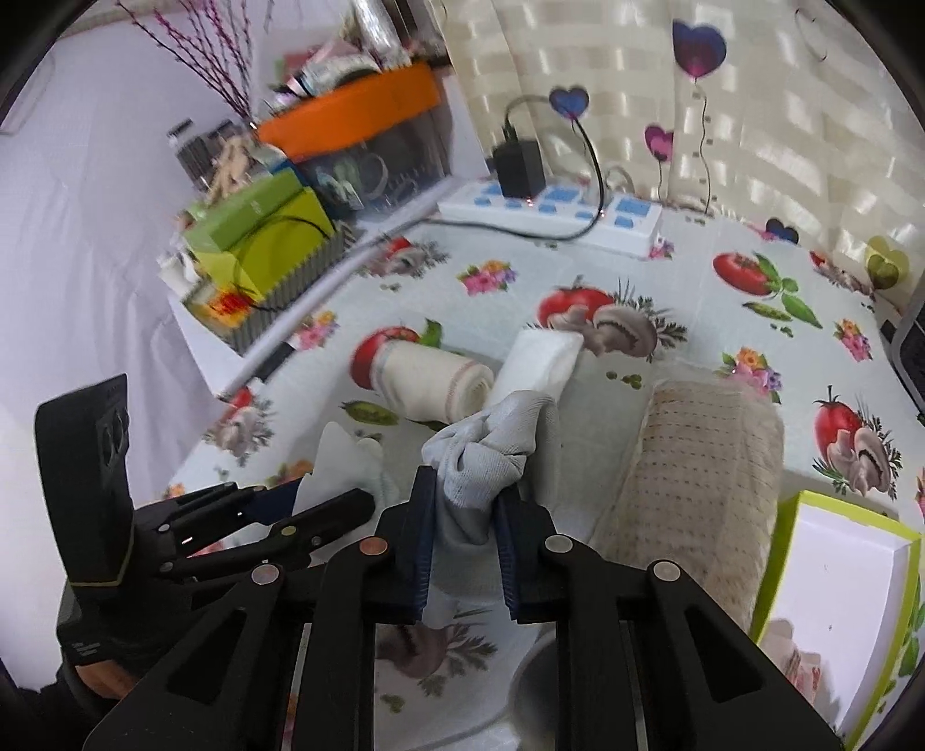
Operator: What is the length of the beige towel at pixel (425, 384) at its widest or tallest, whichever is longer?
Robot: 7.4 centimeters
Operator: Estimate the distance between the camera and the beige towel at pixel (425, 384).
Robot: 20.7 centimeters
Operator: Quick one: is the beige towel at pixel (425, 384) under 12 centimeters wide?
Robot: Yes
